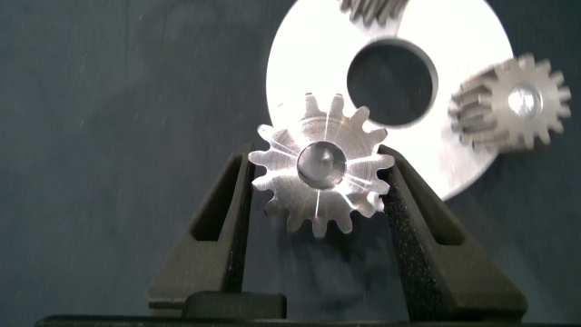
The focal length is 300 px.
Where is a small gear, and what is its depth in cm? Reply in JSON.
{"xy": [321, 160], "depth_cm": 10.0}
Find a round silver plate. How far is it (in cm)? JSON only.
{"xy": [450, 30], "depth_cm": 16.8}
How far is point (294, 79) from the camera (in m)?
0.17
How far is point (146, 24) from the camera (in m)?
0.17
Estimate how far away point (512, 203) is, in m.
0.17
